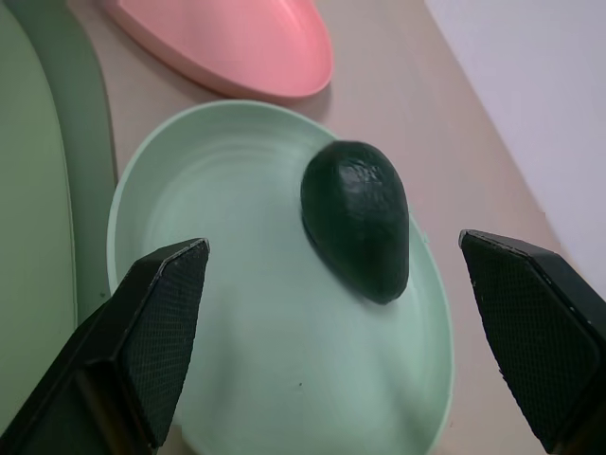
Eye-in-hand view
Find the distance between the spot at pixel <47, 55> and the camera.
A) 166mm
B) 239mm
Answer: A
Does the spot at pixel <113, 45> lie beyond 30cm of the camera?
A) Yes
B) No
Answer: B
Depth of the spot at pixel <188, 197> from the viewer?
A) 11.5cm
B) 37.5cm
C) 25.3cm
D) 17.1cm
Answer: D
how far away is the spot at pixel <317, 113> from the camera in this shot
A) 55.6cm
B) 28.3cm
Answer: B
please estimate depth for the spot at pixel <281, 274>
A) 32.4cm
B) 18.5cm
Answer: B
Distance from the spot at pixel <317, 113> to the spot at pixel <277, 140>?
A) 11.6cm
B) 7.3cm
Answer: B
